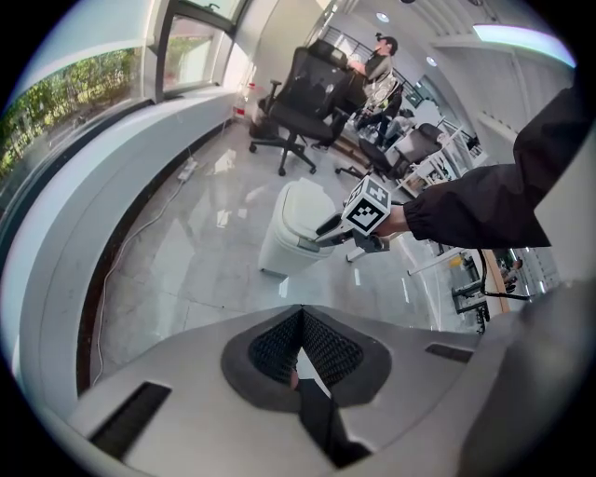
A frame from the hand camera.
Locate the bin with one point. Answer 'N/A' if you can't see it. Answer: (293,229)
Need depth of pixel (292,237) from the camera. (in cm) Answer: 37.1
